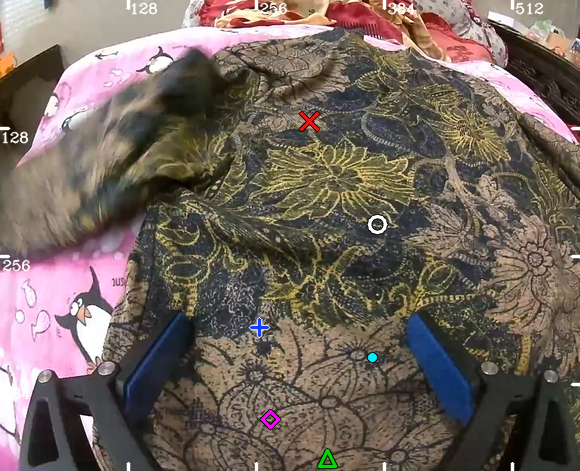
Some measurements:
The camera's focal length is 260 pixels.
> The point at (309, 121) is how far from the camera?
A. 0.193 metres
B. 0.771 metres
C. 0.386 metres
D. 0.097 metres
A
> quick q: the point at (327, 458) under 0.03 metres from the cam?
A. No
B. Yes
A
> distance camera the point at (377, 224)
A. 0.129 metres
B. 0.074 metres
A
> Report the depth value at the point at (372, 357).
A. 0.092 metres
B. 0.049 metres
A
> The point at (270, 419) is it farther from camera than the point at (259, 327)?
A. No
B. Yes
A
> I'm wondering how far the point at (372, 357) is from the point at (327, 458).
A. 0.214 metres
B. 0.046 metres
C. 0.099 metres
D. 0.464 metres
B
